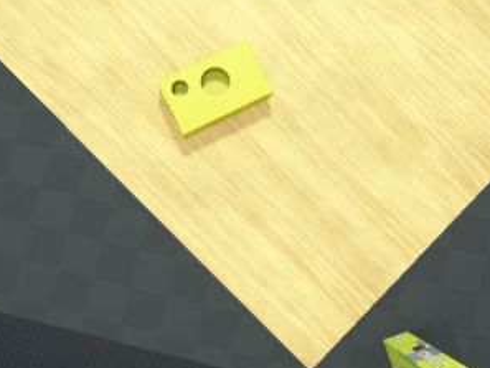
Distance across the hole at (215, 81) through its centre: 2 centimetres
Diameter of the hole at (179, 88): 1 centimetre
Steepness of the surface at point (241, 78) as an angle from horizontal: 0 degrees
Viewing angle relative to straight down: 5 degrees
